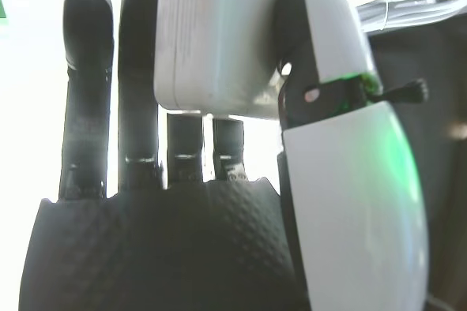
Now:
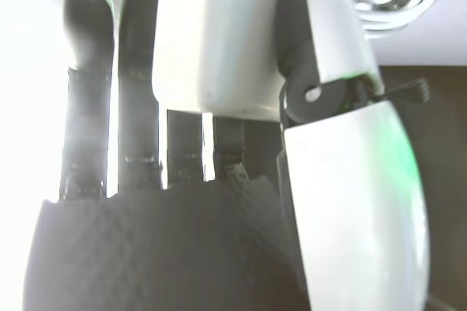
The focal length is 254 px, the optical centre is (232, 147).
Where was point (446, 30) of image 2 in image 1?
out of view
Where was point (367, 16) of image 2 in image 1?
[432, 8]
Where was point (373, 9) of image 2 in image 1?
[436, 2]
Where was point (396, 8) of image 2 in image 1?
out of view
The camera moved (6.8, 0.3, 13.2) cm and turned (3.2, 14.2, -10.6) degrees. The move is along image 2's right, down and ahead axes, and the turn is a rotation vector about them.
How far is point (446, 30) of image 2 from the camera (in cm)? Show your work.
Match in image 1: out of view, so can't triangulate
Estimated depth ≈ 28.4 cm
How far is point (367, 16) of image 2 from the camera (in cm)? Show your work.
Match in image 1: (432, 8)
Lens distortion: too large to triangulate
Estimated depth ≈ 20.4 cm
